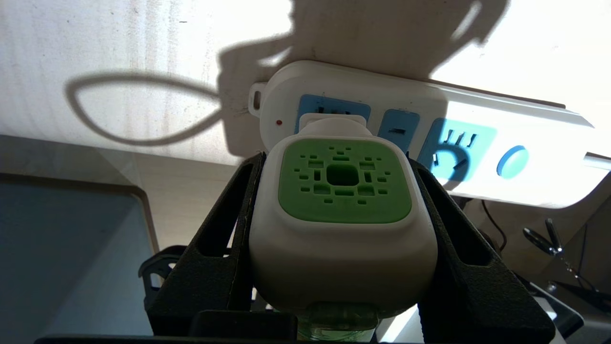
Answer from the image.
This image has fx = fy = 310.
Prompt: Which one is more distant from the lens: the power strip at [429, 143] or pixel [78, 223]?
Response: Pixel [78, 223].

Prompt: how far away is the power strip at [429, 143] from pixel [115, 234]
Response: Approximately 1.177 metres.

Prompt: What depth does the camera see pixel [109, 138] at?
Response: Approximately 0.198 metres.

